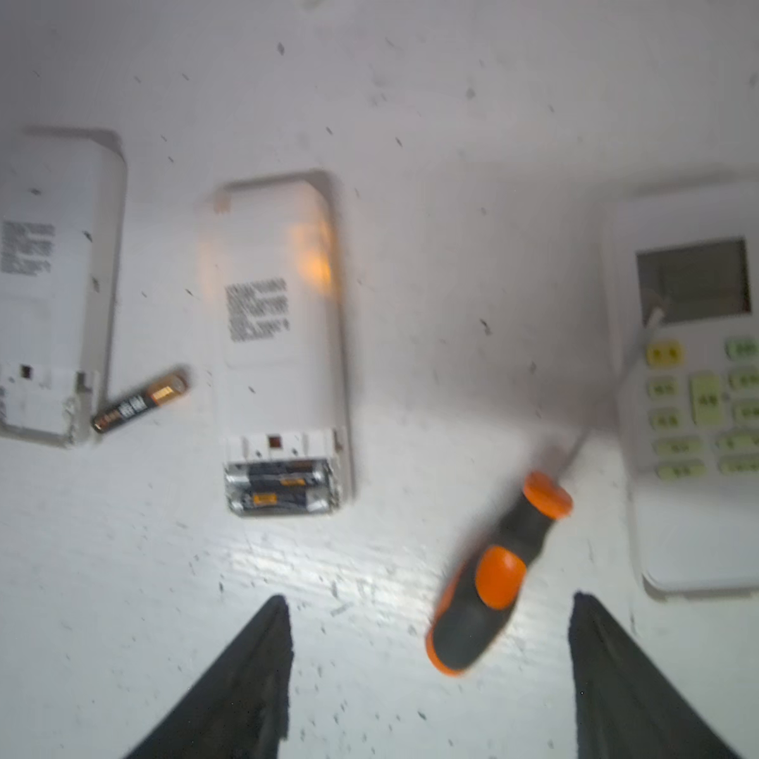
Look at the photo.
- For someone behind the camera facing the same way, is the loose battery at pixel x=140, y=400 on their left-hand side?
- Yes.
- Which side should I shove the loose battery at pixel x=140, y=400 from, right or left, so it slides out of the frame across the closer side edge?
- Right.
